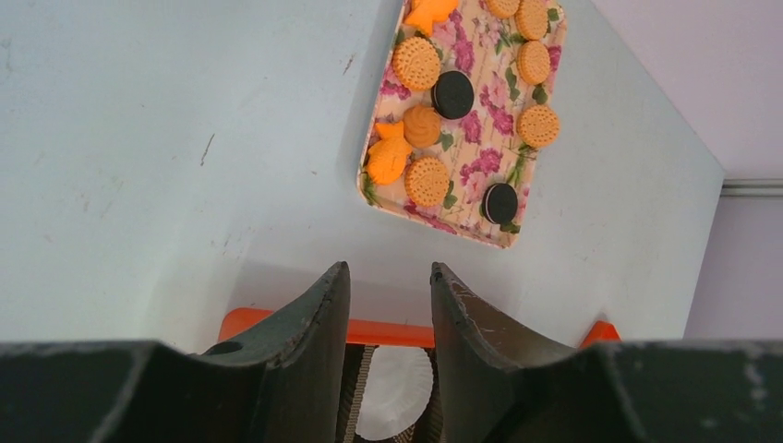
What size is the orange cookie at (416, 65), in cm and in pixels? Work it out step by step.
True span ~ 4.7 cm
Edge pixels: (416, 37), (416, 89)
Span in pixels = 89 - 37 = 52 px
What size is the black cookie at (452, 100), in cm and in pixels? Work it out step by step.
True span ~ 4.6 cm
Edge pixels: (452, 71), (452, 119)
Span in pixels = 119 - 71 = 48 px
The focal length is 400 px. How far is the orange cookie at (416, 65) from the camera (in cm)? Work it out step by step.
Distance = focal length * true span / span in pixels = 400 * 4.7 / 52 = 36.2 cm
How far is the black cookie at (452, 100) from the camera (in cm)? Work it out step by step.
Distance = focal length * true span / span in pixels = 400 * 4.6 / 48 = 38.3 cm
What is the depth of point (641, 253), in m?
0.631
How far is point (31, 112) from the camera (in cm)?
23.8
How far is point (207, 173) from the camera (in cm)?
29.2
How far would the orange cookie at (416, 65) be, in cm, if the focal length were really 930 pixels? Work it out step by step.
Distance = focal length * true span / span in pixels = 930 * 4.7 / 52 = 84.1 cm
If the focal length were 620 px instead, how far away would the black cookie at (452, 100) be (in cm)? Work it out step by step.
Distance = focal length * true span / span in pixels = 620 * 4.6 / 48 = 59.4 cm
